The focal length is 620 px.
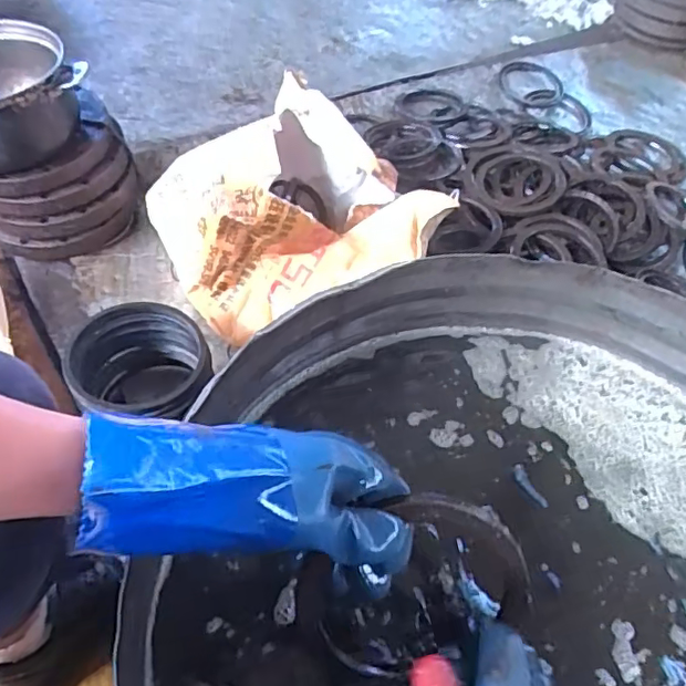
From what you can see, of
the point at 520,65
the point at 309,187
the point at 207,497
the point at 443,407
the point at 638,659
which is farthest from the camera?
the point at 520,65

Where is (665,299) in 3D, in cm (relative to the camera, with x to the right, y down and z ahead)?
(26.6, -3.6, 50.8)

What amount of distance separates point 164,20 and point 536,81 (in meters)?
0.823

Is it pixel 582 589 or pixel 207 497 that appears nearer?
pixel 207 497

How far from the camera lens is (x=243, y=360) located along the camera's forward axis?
451 millimetres

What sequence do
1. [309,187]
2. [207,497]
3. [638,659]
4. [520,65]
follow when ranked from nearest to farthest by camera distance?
1. [207,497]
2. [638,659]
3. [309,187]
4. [520,65]

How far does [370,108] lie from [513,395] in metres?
0.768

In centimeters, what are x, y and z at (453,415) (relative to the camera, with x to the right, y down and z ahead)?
(9.6, 6.3, 53.7)

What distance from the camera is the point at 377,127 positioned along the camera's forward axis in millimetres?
1092

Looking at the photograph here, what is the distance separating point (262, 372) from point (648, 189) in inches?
31.59

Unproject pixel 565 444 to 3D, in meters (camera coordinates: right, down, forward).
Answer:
(0.193, 0.088, 0.533)

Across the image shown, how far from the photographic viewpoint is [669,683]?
1.409 feet

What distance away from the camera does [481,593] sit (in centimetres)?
45.3

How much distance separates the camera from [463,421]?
0.535 meters

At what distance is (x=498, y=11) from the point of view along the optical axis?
1.368 meters

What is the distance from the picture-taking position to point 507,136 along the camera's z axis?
107.6cm

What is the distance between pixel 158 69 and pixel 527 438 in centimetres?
109.9

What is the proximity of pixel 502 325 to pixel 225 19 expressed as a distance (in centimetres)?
111.4

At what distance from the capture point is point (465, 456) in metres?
0.518

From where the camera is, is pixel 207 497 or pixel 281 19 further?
pixel 281 19

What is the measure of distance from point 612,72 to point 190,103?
849mm

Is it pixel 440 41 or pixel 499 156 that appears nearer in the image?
pixel 499 156

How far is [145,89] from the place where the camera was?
4.009 ft
